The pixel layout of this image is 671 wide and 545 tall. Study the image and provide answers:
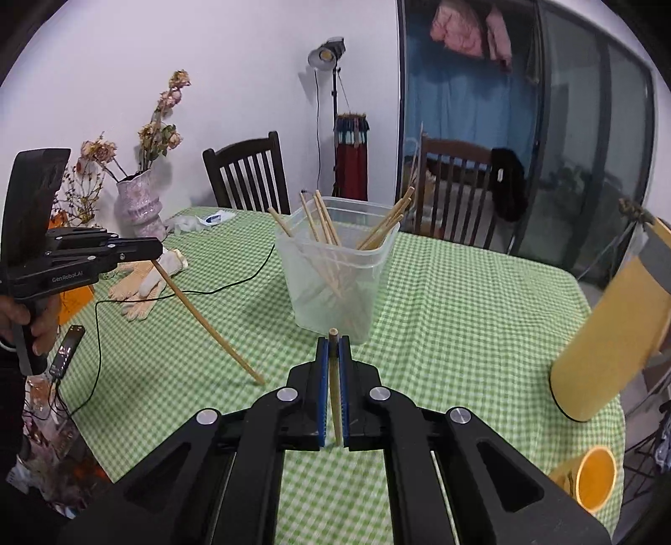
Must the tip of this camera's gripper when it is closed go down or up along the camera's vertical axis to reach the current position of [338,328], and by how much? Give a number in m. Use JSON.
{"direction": "down", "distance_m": 0.040}

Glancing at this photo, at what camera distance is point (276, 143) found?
3.401 ft

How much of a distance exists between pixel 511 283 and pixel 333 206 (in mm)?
429

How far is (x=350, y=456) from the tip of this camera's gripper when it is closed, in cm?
21.6

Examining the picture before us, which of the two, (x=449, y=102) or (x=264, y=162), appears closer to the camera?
(x=264, y=162)

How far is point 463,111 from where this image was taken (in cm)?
221.4

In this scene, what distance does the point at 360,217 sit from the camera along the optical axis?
1.328 feet

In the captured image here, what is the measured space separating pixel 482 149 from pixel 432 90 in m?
2.185

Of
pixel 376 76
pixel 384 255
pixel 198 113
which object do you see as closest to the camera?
pixel 384 255

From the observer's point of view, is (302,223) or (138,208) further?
(138,208)

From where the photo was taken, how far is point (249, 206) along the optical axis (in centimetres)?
101.4

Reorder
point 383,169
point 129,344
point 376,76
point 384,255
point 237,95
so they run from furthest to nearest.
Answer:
point 383,169 > point 376,76 > point 237,95 > point 129,344 > point 384,255

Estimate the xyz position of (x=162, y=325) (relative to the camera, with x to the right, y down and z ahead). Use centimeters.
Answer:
(-33.8, 9.5, 42.2)

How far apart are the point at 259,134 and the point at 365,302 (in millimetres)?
1259

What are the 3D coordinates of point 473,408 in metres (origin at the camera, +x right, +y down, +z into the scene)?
(0.193, 0.181, 0.284)

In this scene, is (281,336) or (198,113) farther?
(198,113)

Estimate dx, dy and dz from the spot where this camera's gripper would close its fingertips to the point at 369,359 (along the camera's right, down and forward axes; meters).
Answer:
(0.052, 0.085, 0.239)

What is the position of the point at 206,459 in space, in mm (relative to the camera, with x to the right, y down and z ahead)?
(-33, 48, 49)

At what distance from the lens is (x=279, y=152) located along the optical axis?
1.069 m

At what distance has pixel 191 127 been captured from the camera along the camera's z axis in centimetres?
79.7

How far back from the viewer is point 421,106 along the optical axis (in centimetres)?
240.0

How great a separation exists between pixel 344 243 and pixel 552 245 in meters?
2.322

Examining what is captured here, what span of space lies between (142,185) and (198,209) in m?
0.319

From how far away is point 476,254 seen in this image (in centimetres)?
57.9

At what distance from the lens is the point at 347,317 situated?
36.3 centimetres

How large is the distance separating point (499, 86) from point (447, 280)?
2932 millimetres

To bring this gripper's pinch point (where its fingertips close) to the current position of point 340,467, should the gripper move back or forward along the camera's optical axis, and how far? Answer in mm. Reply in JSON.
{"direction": "forward", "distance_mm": 113}
